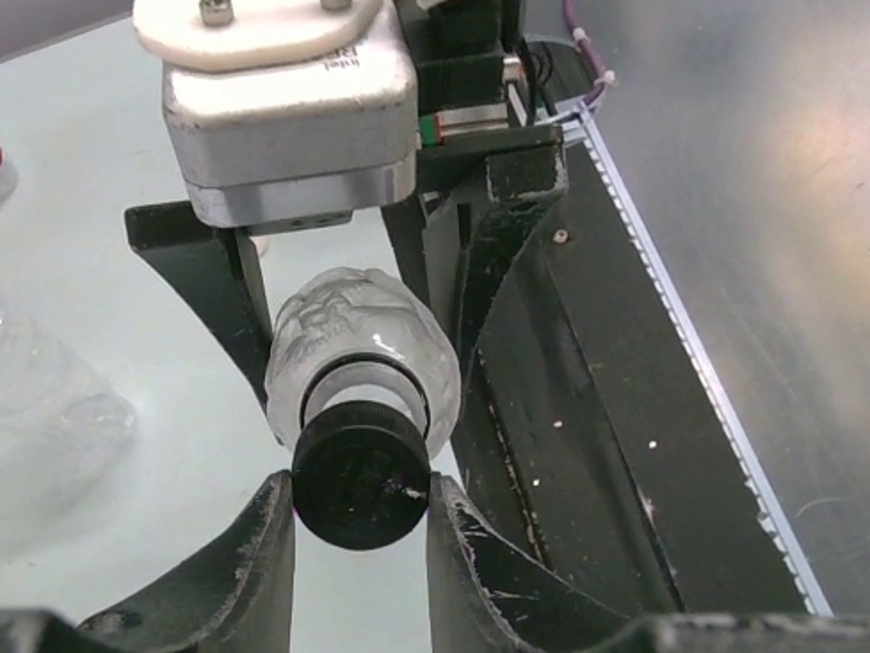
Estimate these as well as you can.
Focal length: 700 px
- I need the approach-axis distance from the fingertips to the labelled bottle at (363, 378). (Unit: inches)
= 1.4
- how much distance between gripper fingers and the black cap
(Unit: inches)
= 0.3
